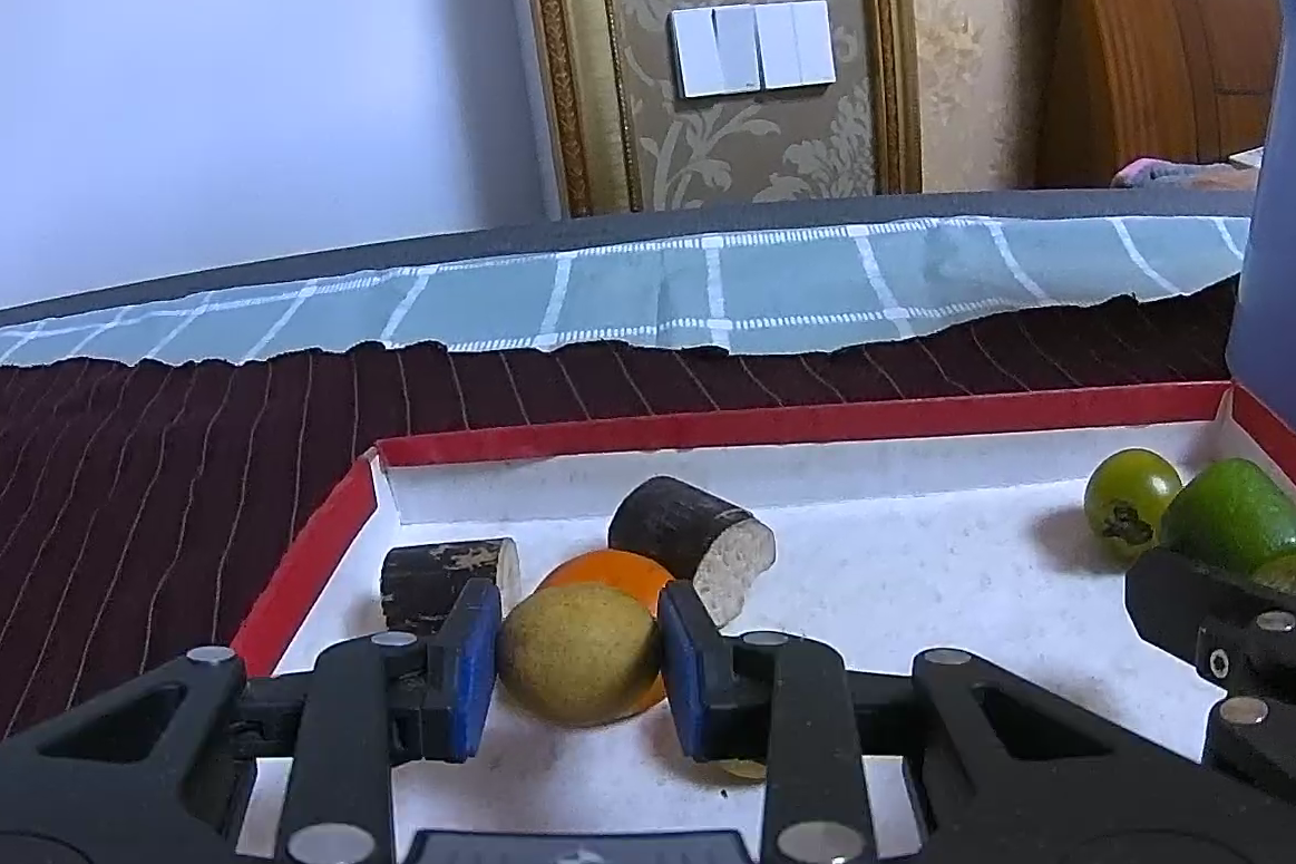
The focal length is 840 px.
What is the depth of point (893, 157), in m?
0.86
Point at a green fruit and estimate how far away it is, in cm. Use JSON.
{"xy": [1128, 501], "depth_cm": 20.5}
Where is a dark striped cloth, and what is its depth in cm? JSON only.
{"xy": [62, 525], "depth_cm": 32.1}
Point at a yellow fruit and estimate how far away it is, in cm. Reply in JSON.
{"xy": [576, 651], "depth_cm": 13.4}
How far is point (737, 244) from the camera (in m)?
0.50
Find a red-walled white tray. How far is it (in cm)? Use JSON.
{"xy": [923, 525], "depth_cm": 25.1}
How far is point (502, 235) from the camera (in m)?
0.59
